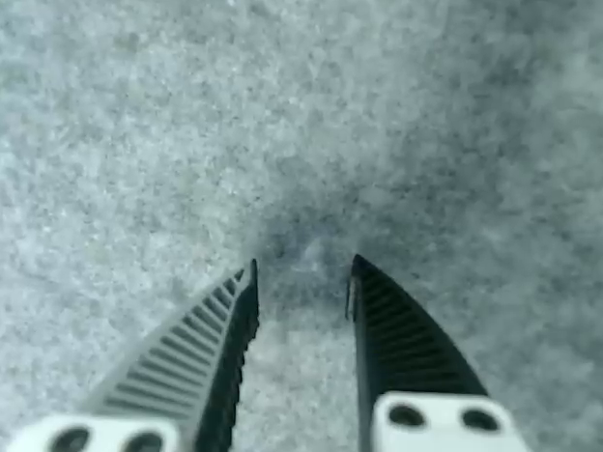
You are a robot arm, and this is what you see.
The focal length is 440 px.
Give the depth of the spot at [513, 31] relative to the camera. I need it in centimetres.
around 10.6 cm

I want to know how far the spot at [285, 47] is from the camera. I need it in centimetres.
around 11.1 cm

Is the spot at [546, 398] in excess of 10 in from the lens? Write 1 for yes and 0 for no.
0

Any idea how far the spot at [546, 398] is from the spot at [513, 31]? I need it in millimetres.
around 102 mm

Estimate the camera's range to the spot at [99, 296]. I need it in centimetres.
around 13.1 cm

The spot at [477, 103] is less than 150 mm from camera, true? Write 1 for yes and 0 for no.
1

